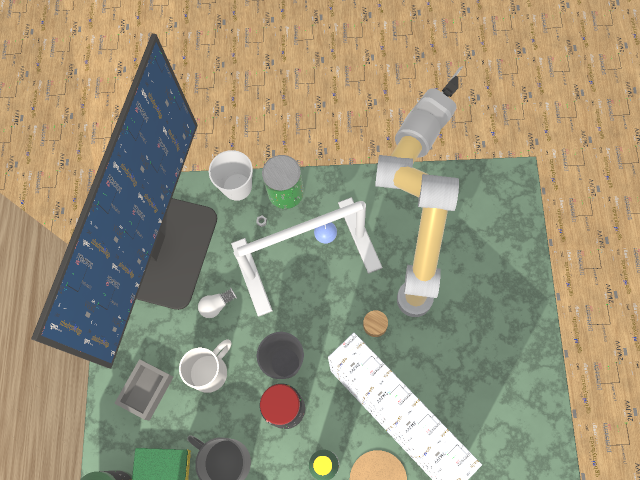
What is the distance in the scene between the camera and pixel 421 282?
3.805ft

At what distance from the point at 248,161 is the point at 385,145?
114.1 centimetres

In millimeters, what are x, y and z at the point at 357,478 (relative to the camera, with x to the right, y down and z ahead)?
(68, 430, 1227)

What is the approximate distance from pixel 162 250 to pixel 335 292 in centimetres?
35.8

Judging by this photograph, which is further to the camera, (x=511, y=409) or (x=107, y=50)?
(x=107, y=50)

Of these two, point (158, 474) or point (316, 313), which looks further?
point (316, 313)

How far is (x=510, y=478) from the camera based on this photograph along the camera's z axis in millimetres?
1220

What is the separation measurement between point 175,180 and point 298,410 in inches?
19.90

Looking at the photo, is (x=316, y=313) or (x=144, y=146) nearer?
(x=144, y=146)

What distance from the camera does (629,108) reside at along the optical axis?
7.907 feet

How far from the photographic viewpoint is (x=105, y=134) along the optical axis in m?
2.463

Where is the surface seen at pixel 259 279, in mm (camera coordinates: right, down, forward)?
(-119, 78, 1340)

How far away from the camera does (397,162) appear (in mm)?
1109

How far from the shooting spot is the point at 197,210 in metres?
1.392

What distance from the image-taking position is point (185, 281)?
134.7cm

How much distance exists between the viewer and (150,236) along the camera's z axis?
1.270 meters

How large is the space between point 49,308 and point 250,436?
478 millimetres
